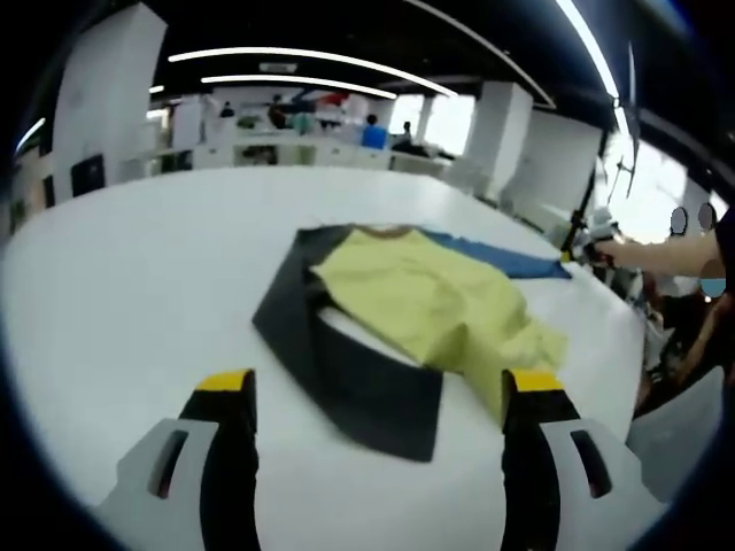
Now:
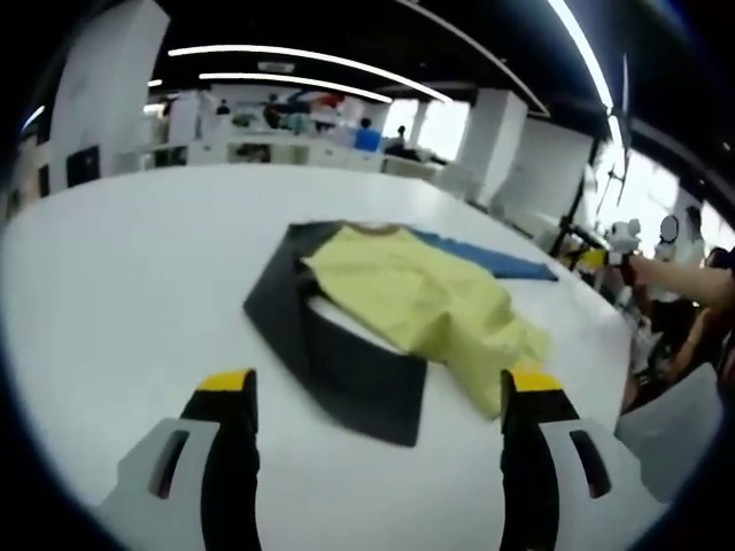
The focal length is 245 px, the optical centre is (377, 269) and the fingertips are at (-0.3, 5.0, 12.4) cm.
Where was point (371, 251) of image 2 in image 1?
[382, 256]
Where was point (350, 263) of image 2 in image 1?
[362, 269]
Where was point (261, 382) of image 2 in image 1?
[262, 385]
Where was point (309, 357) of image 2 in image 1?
[319, 370]
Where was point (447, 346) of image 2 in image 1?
[463, 356]
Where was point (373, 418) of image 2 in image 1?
[388, 435]
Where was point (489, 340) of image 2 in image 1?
[506, 348]
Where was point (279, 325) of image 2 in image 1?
[287, 336]
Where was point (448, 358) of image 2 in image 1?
[464, 369]
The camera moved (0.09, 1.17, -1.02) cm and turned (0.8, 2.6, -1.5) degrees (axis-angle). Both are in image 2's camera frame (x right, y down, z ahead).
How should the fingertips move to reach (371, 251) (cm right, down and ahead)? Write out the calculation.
In image 1: (382, 256)
Lens distortion: small
Corrected for the turn = (382, 256) rotated by (-0.8, -2.6, 1.5) degrees = (371, 259)
Parallax in y = 259 − 251 = 8 px, too small to triangulate
Estimated depth ≈ 37.3 cm
Right of the camera = (x − centre x) × depth ÷ focal length = (371 − 377) × 37.3 ÷ 245 = -0.9 cm
Down from the camera = (y − centre y) × depth ÷ focal length = (251 − 269) × 37.3 ÷ 245 = -2.7 cm
Offset = (right, down, depth) − fingertips = (-0.9, -2.7, 37.3) − (-0.3, 5.0, 12.4) = (-0.6, -7.7, 24.9) cm
Between the fingers? no
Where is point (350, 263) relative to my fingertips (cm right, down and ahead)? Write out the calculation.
In image 1: (362, 269)
Lens distortion: small
Corrected for the turn = (362, 269) rotated by (-0.8, -2.6, 1.5) degrees = (351, 272)
Parallax in y = 272 − 263 = 9 px, too small to triangulate
Estimated depth ≈ 32.8 cm
Right of the camera = (x − centre x) × depth ÷ focal length = (350 − 377) × 32.8 ÷ 245 = -3.6 cm
Down from the camera = (y − centre y) × depth ÷ focal length = (263 − 269) × 32.8 ÷ 245 = -0.8 cm
Offset = (right, down, depth) − fingertips = (-3.6, -0.8, 32.8) − (-0.3, 5.0, 12.4) = (-3.3, -5.8, 20.4) cm
Between the fingers? no
